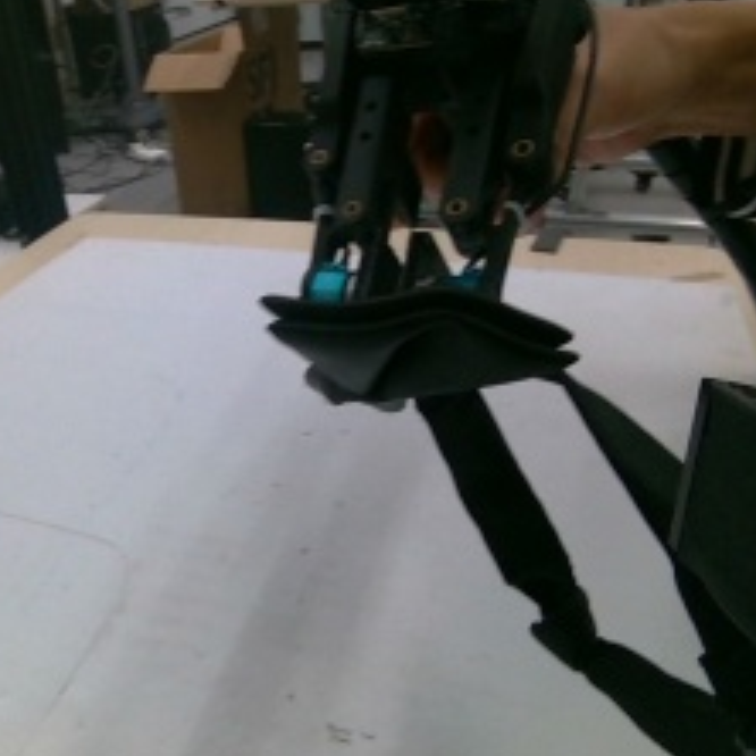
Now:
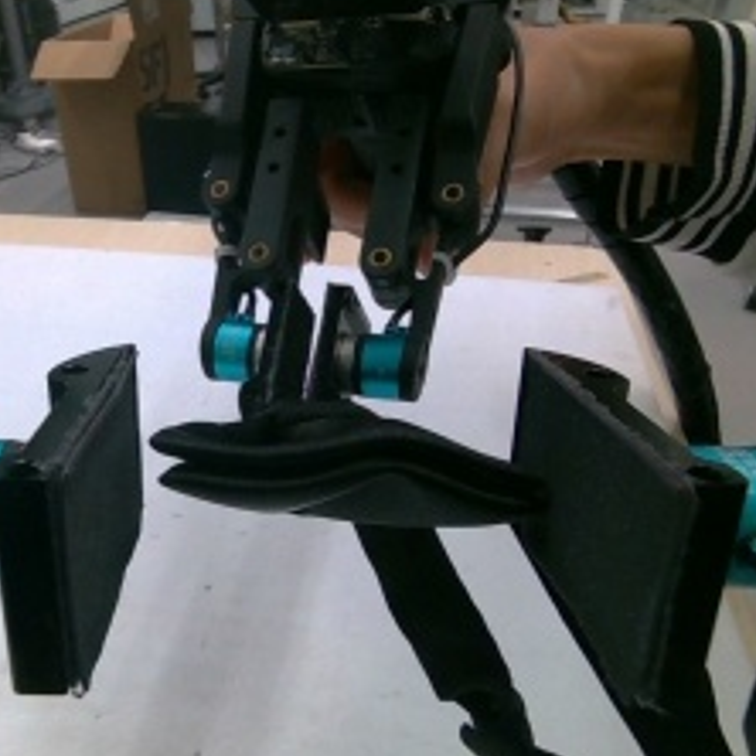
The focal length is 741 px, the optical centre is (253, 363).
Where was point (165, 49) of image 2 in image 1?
[272, 60]
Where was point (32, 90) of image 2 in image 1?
[144, 102]
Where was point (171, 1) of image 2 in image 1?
[280, 13]
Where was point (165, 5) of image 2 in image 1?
[273, 17]
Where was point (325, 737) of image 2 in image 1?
[412, 690]
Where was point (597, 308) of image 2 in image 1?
[710, 305]
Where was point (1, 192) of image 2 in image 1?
[112, 200]
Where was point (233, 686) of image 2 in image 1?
[326, 638]
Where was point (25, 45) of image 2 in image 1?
[139, 60]
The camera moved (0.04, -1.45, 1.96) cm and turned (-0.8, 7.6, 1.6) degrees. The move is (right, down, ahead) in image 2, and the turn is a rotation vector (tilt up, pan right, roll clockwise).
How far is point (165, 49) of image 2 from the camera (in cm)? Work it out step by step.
Same point in image 1: (272, 60)
Lens distortion: small
With the camera's turn undone = (272, 60) rotated by (0.8, -7.6, -1.6) degrees = (164, 47)
Disparity in y = 47 - 49 = -2 px, too small to triangulate
Depth: about 229.0 cm
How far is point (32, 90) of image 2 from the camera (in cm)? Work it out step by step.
Same point in image 1: (144, 102)
Lens distortion: small
With the camera's turn undone = (144, 102) rotated by (0.8, -7.6, -1.6) degrees = (32, 87)
Disparity in y = 87 - 90 = -3 px, too small to triangulate
Depth: about 342.8 cm
